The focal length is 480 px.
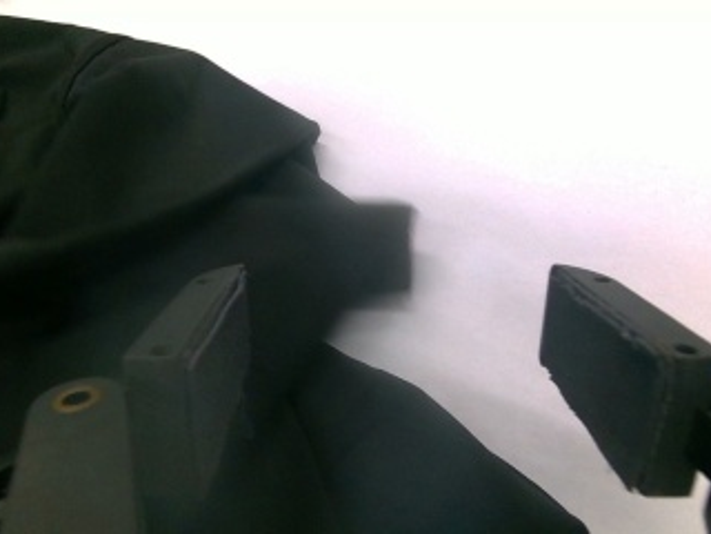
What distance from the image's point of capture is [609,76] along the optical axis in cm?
21.2

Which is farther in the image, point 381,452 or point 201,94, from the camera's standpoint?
point 201,94

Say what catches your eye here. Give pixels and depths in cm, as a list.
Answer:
- black garment (47, 167): 16.5 cm

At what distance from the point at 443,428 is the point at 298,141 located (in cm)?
11.9

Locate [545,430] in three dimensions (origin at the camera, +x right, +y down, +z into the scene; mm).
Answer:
(51, 43, 128)

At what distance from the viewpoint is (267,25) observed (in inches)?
9.96

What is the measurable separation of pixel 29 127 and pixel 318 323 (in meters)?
0.15

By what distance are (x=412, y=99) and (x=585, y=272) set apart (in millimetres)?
139

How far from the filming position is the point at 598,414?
0.08 metres

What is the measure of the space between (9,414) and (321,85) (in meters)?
0.17

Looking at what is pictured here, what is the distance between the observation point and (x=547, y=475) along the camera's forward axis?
12.2 cm

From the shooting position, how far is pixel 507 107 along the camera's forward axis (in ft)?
0.67

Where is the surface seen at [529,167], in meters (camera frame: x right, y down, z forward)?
(0.066, -0.038, 0.183)

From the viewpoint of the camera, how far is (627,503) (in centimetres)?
11.7

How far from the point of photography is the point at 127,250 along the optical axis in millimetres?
155

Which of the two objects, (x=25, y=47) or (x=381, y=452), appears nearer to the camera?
(x=381, y=452)

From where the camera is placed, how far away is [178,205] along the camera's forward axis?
0.519 feet
